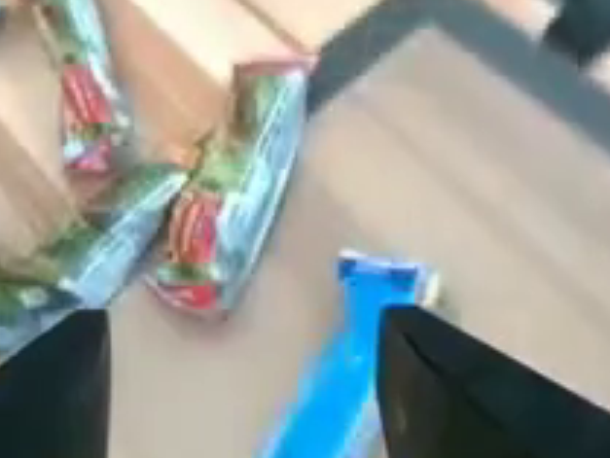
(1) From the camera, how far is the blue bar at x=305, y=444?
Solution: Approximately 344 millimetres.
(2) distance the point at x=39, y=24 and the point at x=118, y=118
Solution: Estimated: 77 millimetres.
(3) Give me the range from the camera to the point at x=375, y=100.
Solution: Approximately 421 millimetres.
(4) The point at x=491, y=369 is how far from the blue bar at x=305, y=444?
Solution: I get 261 millimetres.
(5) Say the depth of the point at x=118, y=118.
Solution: 408 millimetres or so.
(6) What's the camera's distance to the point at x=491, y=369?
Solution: Estimated at 91 millimetres.
